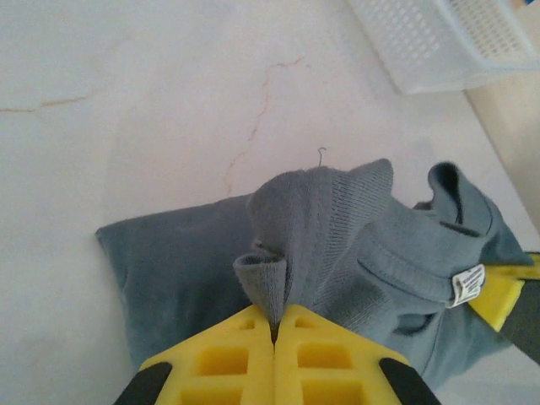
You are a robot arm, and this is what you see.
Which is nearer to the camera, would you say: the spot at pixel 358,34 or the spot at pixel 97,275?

spot at pixel 97,275

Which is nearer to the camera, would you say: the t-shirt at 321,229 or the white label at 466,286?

t-shirt

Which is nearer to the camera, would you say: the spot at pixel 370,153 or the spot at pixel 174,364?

spot at pixel 174,364

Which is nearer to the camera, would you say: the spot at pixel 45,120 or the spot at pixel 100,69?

spot at pixel 45,120

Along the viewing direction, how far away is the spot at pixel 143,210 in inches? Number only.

7.8

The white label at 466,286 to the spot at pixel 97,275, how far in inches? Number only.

7.6

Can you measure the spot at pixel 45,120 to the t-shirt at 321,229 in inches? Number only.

6.9

